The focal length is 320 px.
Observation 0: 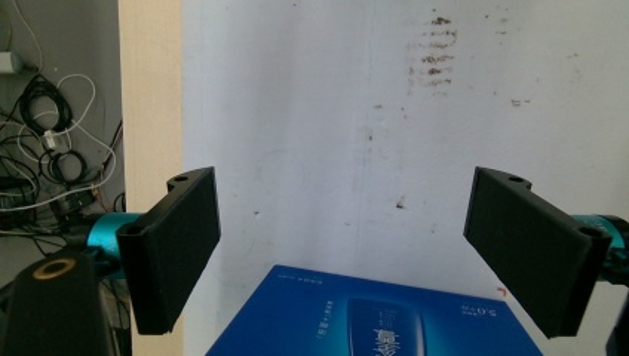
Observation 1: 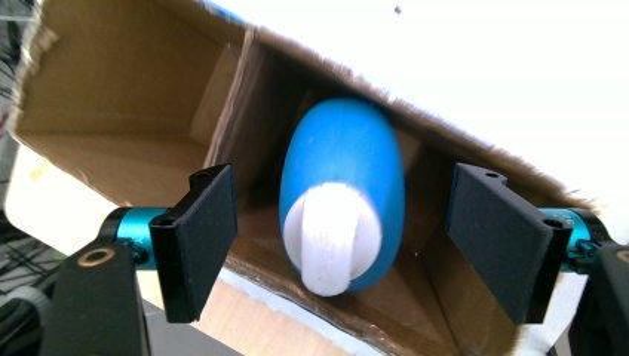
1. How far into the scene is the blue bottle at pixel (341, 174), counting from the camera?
Roughly 11.7 centimeters.
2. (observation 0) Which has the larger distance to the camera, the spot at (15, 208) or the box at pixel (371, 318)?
The spot at (15, 208).
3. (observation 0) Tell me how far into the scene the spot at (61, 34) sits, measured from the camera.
Roughly 107.4 centimeters.
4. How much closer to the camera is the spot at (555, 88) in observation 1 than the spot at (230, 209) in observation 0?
10.8 centimeters.
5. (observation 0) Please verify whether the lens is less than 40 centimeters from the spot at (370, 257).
Yep.
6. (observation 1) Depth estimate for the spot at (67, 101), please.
Roughly 17.2 centimeters.
